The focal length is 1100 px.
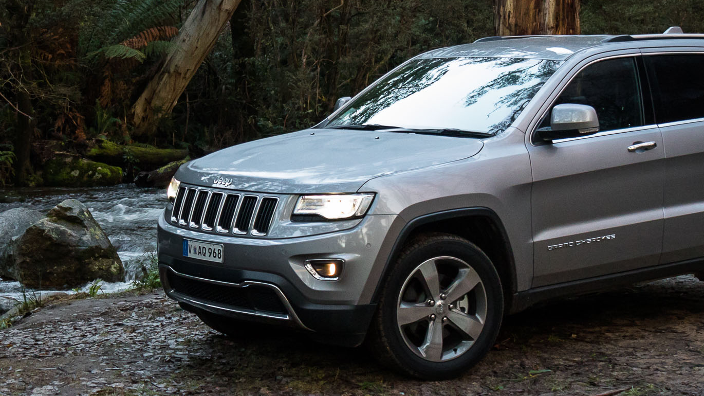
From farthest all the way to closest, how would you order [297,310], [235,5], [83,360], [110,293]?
[235,5]
[110,293]
[83,360]
[297,310]

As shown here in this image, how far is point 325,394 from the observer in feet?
19.4

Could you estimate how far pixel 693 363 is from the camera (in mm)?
6581

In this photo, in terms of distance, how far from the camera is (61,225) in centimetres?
1112

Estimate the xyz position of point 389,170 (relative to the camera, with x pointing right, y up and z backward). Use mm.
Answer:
(190, 145, -5785)

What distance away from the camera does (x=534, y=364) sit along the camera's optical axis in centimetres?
654

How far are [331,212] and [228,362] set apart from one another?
146 centimetres

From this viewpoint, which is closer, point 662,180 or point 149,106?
point 662,180

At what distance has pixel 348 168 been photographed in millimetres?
5815

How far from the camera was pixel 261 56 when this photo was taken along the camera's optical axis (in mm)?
21161

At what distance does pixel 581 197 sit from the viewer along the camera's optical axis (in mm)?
6517

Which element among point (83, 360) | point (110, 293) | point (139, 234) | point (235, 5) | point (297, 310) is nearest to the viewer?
point (297, 310)

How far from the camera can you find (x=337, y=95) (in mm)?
20964

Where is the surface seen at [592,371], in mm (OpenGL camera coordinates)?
(1346, -973, -6436)

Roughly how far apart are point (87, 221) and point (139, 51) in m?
9.01

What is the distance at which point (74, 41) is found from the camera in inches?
746

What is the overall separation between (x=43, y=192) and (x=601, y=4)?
1459 centimetres

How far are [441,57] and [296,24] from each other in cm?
1366

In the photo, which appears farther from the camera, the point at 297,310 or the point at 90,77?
the point at 90,77

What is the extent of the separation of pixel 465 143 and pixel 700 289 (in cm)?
336

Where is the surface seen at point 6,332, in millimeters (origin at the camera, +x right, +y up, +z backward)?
(-2451, -958, -7658)

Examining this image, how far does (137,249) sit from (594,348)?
275 inches
